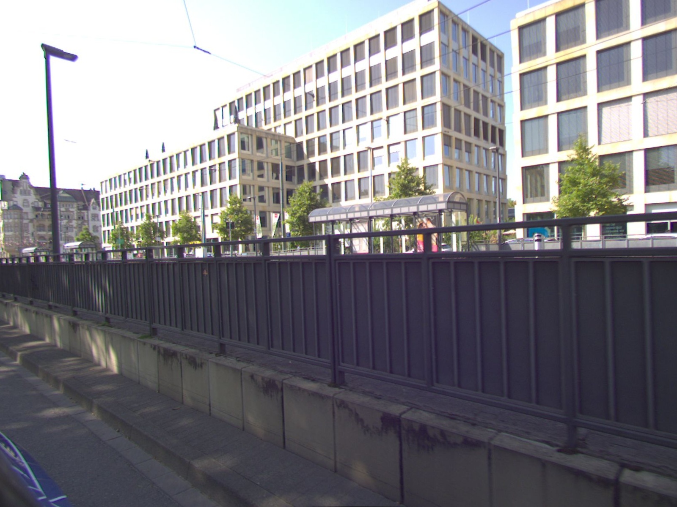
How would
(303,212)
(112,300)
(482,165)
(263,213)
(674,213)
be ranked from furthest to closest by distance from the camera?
(263,213)
(482,165)
(303,212)
(674,213)
(112,300)

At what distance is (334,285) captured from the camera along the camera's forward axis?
16569mm

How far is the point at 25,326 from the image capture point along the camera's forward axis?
27.3 ft

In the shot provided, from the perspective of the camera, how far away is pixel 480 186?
194 ft

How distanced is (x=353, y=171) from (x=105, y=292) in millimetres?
56840

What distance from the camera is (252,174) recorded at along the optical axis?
6420cm

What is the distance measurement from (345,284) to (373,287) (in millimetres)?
2277

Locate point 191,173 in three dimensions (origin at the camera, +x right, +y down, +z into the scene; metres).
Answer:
(-24.22, -13.04, 71.33)

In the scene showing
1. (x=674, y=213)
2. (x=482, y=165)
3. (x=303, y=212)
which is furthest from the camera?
(x=482, y=165)

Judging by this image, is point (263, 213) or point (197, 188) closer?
point (263, 213)

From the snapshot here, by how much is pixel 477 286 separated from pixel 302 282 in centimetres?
846

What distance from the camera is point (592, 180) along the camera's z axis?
2331 cm

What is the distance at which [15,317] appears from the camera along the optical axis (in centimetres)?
887

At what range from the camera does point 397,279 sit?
15381mm

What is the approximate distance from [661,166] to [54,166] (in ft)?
110

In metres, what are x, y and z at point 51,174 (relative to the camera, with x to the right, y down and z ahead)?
(-5.16, -1.38, 7.88)

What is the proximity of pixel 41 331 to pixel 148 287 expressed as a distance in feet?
13.9

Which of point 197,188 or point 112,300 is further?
point 197,188

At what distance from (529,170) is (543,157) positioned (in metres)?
1.56

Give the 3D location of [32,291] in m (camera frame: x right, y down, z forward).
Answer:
(-5.80, 0.70, 8.31)

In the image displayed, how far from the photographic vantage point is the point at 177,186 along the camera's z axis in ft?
248

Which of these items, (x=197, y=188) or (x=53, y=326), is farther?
(x=197, y=188)

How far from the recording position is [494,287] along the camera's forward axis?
42.4 feet
